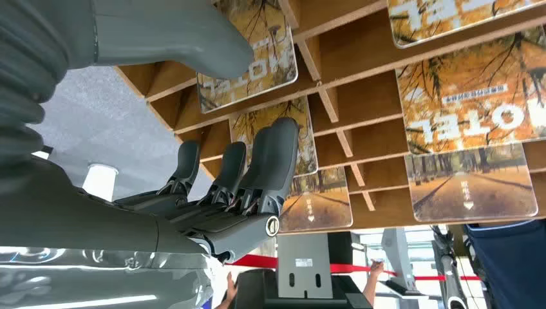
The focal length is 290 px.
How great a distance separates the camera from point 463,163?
170 mm

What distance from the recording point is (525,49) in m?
0.126

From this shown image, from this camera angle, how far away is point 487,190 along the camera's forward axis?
0.542ft

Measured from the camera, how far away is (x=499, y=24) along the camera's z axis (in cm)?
11.1

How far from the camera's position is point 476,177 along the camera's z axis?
0.167 metres

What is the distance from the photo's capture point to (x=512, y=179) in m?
0.159

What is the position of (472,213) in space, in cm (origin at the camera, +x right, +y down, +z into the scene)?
(11.8, 3.5, 16.9)

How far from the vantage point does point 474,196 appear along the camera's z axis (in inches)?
6.62

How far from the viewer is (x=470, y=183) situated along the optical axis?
169 mm

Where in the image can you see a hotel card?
(306, 143)

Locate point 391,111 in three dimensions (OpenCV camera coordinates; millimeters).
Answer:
(64, -23, 156)
